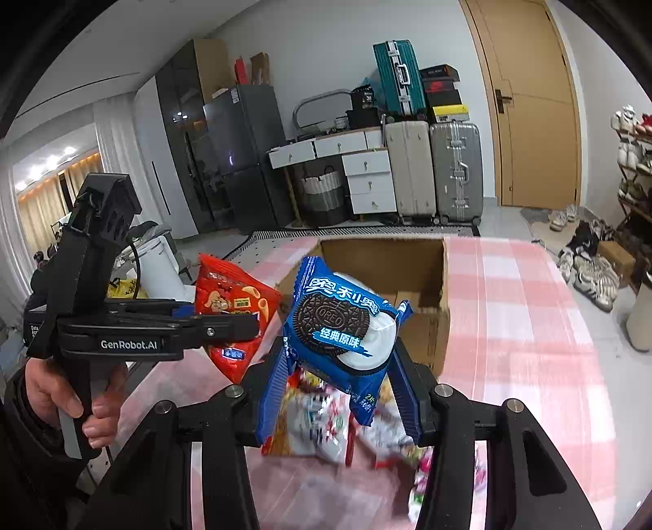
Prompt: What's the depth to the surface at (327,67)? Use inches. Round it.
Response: It's 69 in away.

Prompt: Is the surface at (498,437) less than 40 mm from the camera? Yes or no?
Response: No

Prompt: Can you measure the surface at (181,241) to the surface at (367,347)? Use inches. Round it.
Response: 157 in or so.

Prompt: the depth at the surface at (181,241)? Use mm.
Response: About 3238 mm.

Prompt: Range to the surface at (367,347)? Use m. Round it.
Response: Approximately 0.11 m.

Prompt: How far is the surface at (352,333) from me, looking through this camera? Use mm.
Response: It's 109 mm away.

